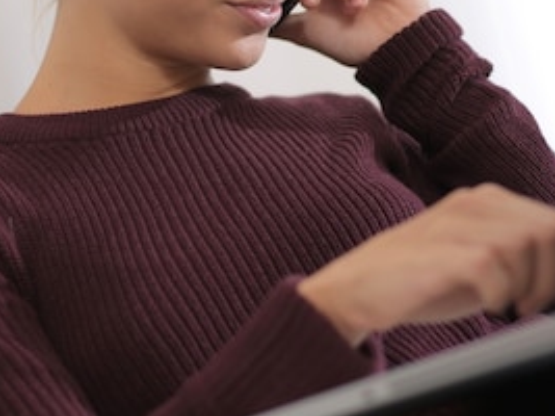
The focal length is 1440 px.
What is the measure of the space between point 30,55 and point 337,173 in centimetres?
50

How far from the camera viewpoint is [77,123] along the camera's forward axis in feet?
4.44

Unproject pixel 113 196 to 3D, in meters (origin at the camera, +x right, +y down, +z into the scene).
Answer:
(-0.15, -0.01, 1.29)

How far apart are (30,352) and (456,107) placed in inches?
21.6

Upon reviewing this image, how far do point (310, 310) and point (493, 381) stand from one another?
0.42 feet

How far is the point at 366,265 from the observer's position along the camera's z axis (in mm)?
932

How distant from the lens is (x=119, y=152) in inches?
52.5

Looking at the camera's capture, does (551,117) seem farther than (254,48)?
Yes

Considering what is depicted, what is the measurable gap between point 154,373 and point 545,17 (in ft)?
3.35

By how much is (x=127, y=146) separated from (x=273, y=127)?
0.50 ft

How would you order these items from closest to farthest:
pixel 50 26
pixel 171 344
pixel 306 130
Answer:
pixel 171 344, pixel 306 130, pixel 50 26

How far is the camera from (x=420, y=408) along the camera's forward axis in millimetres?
1022

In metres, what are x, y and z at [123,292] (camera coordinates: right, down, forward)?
(-0.13, 0.07, 1.22)

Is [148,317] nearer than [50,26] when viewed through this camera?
Yes

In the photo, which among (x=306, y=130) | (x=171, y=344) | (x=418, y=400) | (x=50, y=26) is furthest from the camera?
(x=50, y=26)

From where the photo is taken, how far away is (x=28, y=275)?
1237mm

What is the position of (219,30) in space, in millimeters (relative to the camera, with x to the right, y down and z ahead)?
(-55, -169, 1367)

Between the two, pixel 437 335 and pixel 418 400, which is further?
pixel 437 335

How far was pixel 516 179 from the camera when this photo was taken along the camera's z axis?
1.42 meters

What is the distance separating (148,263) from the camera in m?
1.24

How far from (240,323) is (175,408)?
25 cm

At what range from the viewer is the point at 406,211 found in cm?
135

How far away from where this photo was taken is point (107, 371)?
47.2 inches
